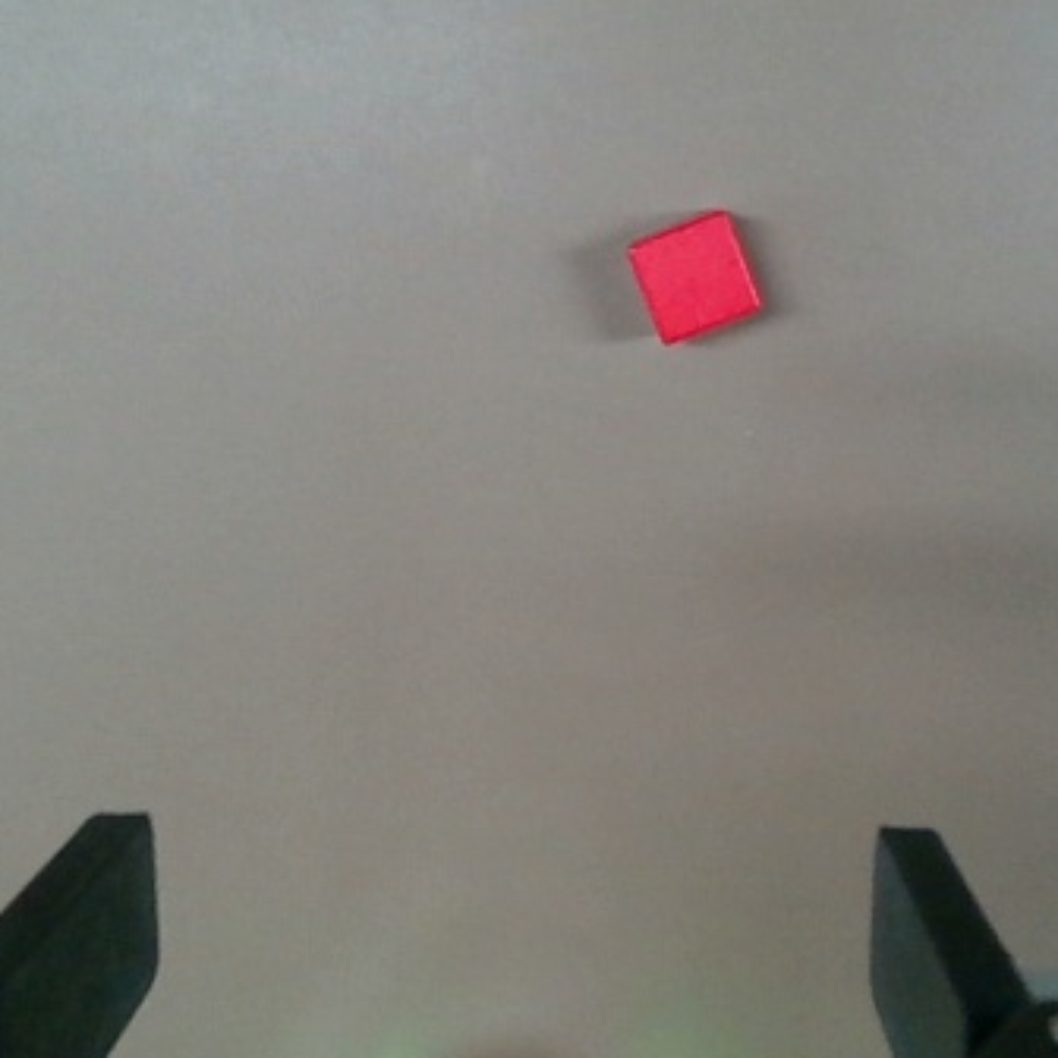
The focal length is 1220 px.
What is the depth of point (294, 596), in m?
0.662
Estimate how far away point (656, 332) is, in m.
0.625
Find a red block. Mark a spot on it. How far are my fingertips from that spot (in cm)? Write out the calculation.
Where the fingertips would meet: at (515, 900), depth ≈ 16.4 cm
Red block: at (697, 284), depth ≈ 57.1 cm
Ahead = object depth - fingertip depth = 57.1 - 16.4 = 40.7 cm
Right of the fingertips ≈ 6.0 cm
Down from the fingertips ≈ -13.4 cm
Total distance = √(ahead² + right² + down²) = √(40.7² + 6.0² + (-13.4)²) = 43.3 cm
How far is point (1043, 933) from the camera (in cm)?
68.1
